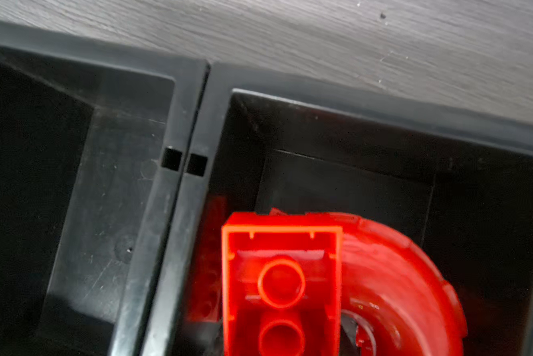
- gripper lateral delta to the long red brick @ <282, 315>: right: 1 mm
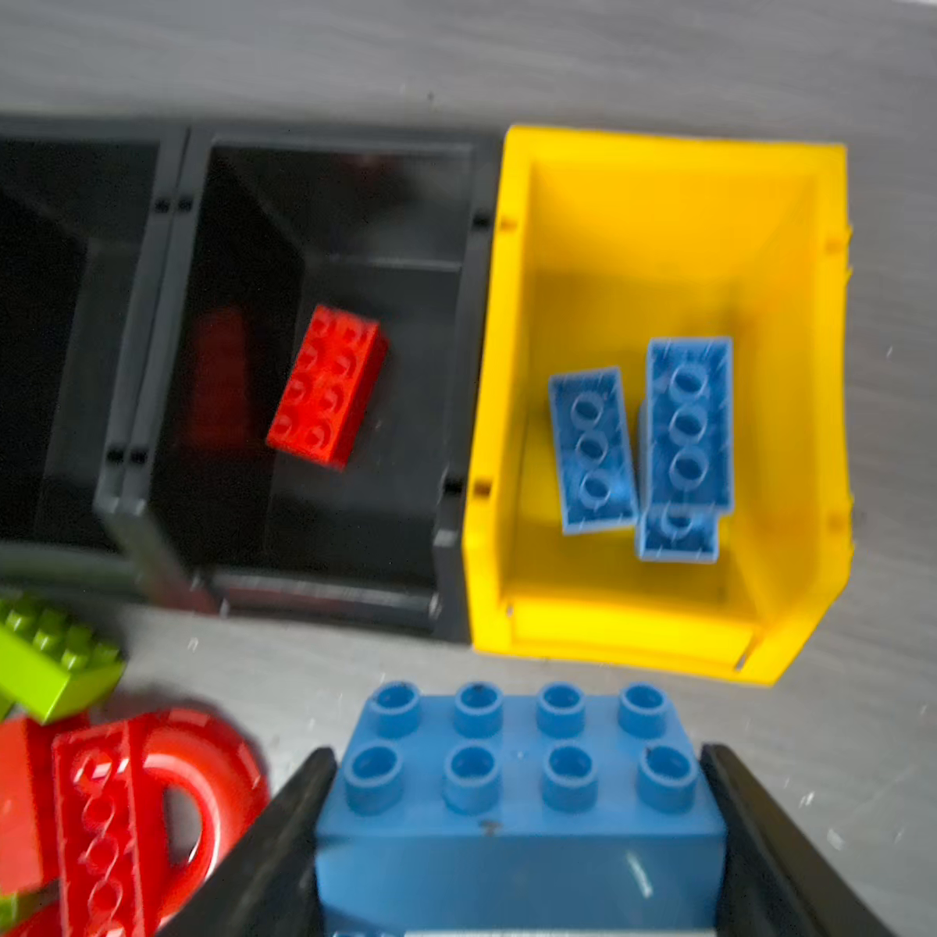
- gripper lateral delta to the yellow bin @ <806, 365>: right: 98 mm
